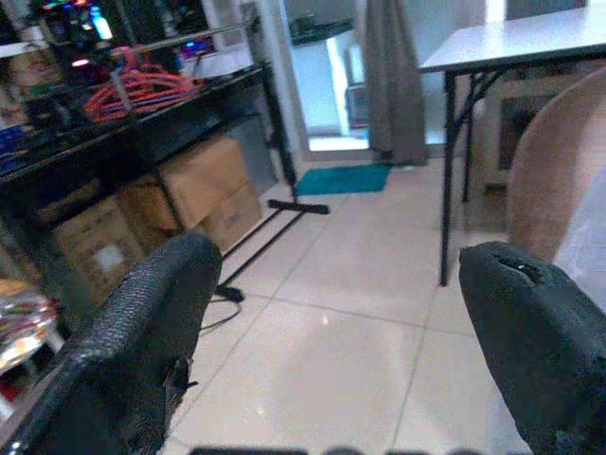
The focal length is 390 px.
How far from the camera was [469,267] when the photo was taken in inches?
3.90

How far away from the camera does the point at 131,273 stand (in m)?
0.077

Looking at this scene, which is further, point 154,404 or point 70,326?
point 70,326

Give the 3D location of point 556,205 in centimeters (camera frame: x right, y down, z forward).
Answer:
(34.9, -3.0, 54.3)

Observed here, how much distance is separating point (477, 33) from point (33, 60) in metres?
1.516

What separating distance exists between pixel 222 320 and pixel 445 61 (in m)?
1.019

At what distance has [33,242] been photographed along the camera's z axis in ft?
3.306

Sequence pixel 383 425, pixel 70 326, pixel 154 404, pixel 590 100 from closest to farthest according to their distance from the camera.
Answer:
pixel 154 404 < pixel 590 100 < pixel 383 425 < pixel 70 326

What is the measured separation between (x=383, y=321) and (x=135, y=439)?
3.795 ft

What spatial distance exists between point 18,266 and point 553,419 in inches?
51.56

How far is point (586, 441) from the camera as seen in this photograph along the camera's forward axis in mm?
88

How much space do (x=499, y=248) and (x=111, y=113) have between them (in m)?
1.299

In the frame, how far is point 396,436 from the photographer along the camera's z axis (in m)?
0.875

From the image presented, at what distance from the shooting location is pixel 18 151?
112.3 centimetres

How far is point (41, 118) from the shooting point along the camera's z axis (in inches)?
50.23

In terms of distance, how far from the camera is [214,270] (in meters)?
0.100

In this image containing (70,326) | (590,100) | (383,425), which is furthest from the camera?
(70,326)

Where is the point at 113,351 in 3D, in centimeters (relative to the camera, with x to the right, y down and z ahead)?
(-3.1, 2.0, 6.0)

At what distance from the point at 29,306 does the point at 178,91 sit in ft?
2.391

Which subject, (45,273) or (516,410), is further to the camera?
(45,273)

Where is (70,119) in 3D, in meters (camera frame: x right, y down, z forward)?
(-0.777, -0.347, 1.255)

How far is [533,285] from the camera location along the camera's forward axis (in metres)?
0.073

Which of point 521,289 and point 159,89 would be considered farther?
point 159,89
